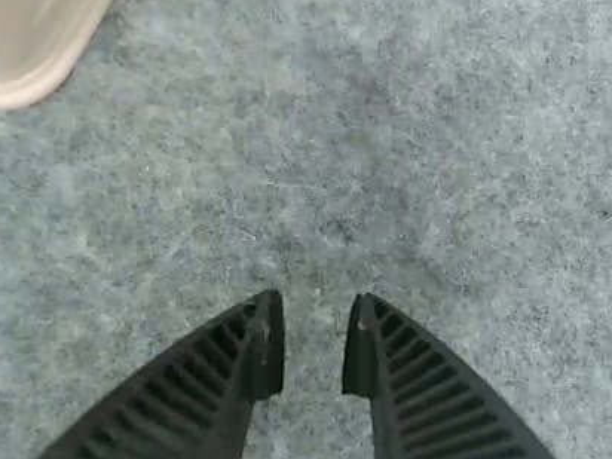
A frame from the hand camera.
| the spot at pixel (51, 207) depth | 0.153 meters |
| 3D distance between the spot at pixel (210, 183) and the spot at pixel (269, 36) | 0.045 meters |
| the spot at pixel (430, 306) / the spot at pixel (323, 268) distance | 0.030 meters |
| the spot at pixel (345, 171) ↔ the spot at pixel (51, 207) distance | 0.071 meters |
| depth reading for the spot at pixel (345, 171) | 0.175 meters |
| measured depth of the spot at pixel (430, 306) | 0.173 meters |
